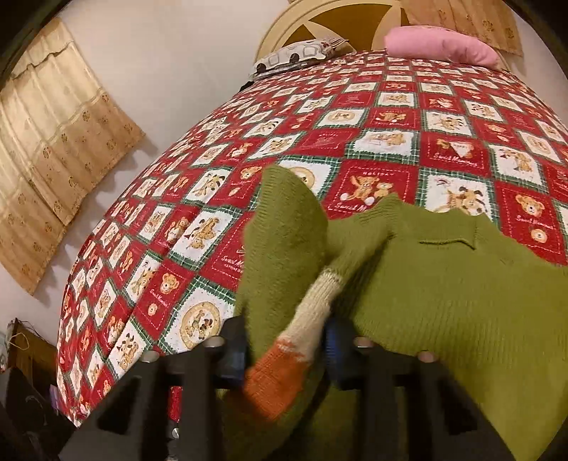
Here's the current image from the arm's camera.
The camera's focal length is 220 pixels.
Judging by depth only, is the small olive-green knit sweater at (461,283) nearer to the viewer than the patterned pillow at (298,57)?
Yes.

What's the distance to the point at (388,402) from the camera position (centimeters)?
Approx. 4.5 cm.

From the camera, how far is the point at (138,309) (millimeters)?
Approx. 233 mm.

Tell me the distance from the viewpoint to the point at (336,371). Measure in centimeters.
Approx. 6.5 cm.

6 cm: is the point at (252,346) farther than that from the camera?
Yes.

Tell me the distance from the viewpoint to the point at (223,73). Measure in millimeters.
Approx. 1447 mm.

